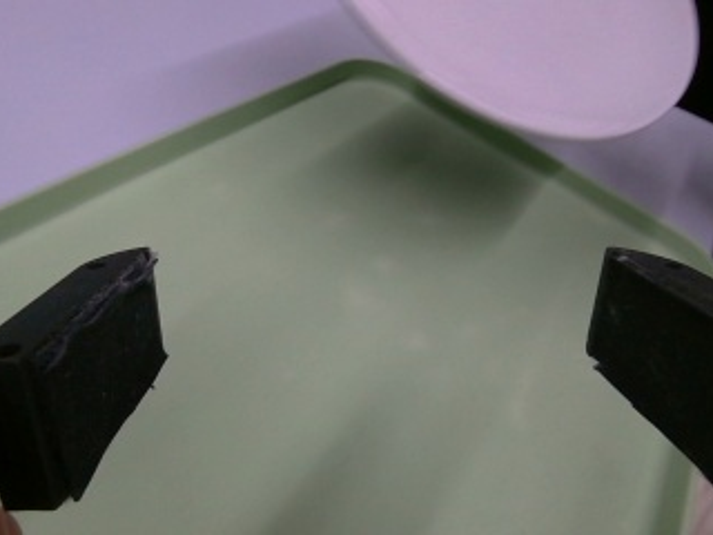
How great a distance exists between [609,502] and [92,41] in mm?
367

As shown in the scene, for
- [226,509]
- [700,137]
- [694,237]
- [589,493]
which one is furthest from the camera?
[700,137]

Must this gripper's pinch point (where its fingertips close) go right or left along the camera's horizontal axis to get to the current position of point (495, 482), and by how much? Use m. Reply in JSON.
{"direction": "right", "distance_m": 0.044}

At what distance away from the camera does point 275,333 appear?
0.192 m

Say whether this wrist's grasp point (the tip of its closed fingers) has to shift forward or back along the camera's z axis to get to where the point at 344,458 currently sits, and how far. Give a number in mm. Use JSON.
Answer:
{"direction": "forward", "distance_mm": 55}

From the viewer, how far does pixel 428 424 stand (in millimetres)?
183

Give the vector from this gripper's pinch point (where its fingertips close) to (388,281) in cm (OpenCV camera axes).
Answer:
(0.8, 0.5, 11.1)

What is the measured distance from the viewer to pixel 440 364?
20.2 cm

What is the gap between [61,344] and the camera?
0.065m

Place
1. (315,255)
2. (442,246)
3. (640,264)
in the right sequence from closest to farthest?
(640,264)
(315,255)
(442,246)

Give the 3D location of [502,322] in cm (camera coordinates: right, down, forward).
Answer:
(6.7, 2.5, 22.5)

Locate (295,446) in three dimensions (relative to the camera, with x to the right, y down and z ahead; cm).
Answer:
(-2.1, 6.2, 16.5)

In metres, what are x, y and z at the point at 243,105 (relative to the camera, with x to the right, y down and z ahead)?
(-0.063, -0.090, 0.267)

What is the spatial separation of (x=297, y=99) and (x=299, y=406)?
199 mm

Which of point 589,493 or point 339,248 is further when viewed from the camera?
point 339,248

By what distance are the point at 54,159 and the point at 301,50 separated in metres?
0.199

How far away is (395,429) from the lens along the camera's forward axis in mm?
178

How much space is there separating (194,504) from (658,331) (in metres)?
0.134

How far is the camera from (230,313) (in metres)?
0.192

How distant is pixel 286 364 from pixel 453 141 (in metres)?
0.198

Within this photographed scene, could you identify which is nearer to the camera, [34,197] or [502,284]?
[34,197]

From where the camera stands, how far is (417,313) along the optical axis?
0.216 metres

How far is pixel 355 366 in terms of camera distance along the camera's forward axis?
0.626 feet

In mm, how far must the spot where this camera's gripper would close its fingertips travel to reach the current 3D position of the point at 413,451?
91

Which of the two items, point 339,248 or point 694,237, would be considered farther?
point 694,237

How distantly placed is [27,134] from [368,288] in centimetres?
18.5

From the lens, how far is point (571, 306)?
9.54 inches
